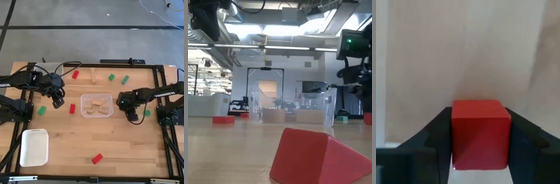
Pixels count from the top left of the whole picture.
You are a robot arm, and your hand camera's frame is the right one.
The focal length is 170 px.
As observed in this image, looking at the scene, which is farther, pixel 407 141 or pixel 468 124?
pixel 468 124

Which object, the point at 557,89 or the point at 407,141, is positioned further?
the point at 557,89

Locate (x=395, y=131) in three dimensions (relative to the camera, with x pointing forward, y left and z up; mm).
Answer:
(113, 51, -28)

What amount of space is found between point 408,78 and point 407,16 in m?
0.038

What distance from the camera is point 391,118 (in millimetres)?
111

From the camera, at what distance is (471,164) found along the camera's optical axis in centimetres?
9.1

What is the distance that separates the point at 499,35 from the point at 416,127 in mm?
83

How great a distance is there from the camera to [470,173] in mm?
126

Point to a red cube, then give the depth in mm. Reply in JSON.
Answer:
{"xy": [479, 134], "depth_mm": 86}

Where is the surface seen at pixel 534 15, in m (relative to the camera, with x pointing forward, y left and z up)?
(0.105, -0.041, 0.048)

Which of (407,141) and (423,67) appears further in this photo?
(423,67)

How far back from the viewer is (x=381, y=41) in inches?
3.93

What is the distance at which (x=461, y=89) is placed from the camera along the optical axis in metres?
0.111

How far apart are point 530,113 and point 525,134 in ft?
0.165

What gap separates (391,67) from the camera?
0.104 meters

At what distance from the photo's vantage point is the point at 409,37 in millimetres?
101

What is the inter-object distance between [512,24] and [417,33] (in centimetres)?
6.0

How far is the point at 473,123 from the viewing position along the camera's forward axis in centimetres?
8.5
